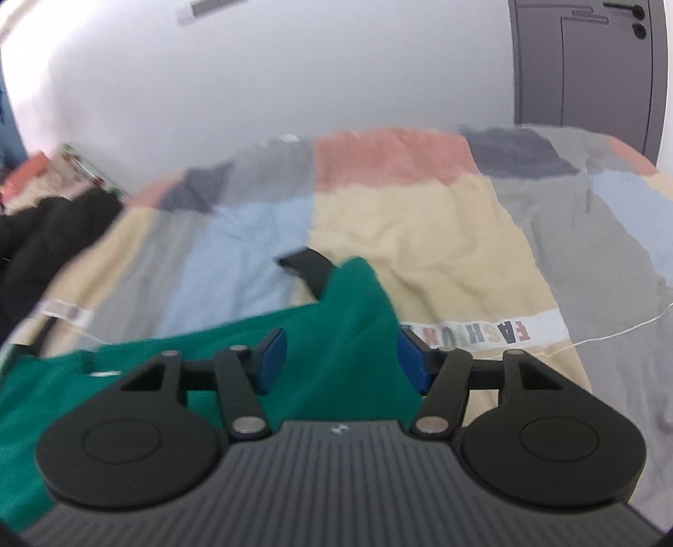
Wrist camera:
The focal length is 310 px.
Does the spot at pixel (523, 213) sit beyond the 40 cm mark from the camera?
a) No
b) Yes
a
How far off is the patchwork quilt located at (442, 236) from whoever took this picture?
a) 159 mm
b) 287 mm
b
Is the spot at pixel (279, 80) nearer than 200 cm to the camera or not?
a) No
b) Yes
b
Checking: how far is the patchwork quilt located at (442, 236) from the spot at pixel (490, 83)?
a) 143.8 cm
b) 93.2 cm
a
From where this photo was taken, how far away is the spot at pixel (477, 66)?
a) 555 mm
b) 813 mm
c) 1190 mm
c
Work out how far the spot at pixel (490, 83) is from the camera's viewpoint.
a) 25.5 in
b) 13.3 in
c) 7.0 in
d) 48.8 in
d
